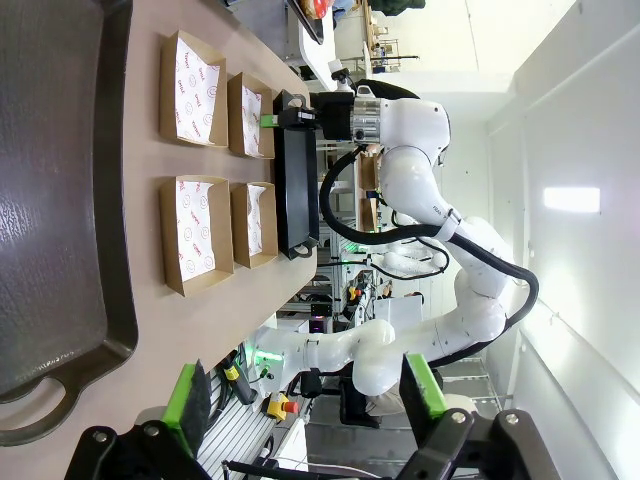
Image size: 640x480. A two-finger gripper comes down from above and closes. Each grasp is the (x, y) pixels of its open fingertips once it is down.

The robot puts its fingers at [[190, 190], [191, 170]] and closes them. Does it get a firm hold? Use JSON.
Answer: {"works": true}

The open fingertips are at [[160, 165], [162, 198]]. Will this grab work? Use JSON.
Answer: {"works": false, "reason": "finger_hits_object"}

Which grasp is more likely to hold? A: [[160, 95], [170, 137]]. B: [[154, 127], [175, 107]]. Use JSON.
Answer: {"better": "B", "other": "finger_hits_object"}

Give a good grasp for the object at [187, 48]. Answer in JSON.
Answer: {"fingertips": [[193, 128], [193, 156]]}

